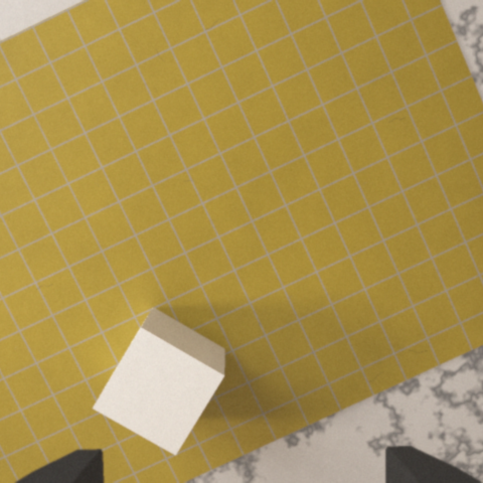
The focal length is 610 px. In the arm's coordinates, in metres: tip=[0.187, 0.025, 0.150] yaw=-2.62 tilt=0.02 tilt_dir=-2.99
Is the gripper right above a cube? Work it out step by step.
Cube: at (163, 381)
Going straight down, the gripper lands at: (236, 334)
Error right in the image ≈ -0.028 m
Error up in the image ≈ -0.008 m
Image right, in the arm's axes = (cos(yaw), sin(yaw)) = (cos(-2.62), sin(-2.62)) = (-0.867, -0.498)
Image up, in the arm's axes = (-sin(yaw), cos(yaw)) = (0.498, -0.867)
Move = error right * image right + error up * image up = -0.028 * (-0.867, -0.498) + (-0.008) * (0.498, -0.867) = (0.020, 0.021) m
Target = tip + move = (0.187, 0.025) + (0.020, 0.021) = (0.207, 0.046) m
Length of the move = sqrt(0.020^2 + 0.021^2) = 0.029 m
Lined up (within 0.02 m)? 0.029 >= 0.02, so no
